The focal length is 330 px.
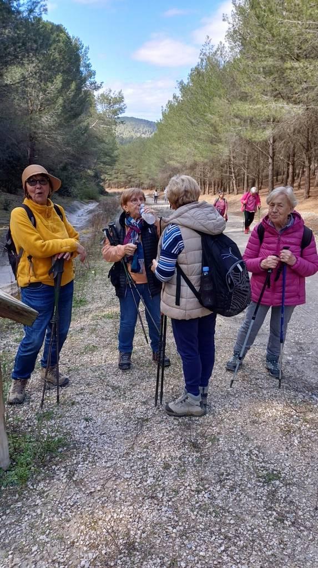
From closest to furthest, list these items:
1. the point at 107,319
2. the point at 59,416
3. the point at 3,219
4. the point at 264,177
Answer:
1. the point at 59,416
2. the point at 107,319
3. the point at 3,219
4. the point at 264,177

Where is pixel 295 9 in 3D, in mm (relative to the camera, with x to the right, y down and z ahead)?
(4237, -8535, 10359)

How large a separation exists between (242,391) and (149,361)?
1.16 m

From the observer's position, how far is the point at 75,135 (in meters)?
22.8

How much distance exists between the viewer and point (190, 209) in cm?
236

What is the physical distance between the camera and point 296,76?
37.3 ft

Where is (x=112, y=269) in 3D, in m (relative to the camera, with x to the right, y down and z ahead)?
(-0.49, -0.15, 3.47)

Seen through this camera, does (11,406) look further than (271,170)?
No

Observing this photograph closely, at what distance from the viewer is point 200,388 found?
2947mm

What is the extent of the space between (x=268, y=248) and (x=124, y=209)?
145 centimetres

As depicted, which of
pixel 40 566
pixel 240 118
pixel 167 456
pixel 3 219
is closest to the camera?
pixel 40 566

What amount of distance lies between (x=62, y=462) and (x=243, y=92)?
21.1m

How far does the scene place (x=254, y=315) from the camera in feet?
10.7

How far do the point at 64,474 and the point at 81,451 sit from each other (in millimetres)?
230

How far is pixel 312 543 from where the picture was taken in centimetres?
185

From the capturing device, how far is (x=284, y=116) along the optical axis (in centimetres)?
1248

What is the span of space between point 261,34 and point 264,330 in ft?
43.6

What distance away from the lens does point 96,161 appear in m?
34.2

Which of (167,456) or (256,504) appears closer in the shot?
(256,504)

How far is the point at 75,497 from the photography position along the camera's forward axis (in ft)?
7.11

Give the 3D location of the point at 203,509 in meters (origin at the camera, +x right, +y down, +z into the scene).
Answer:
(0.27, 1.39, 2.06)

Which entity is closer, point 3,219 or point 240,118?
point 3,219

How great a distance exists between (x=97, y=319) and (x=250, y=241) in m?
2.93
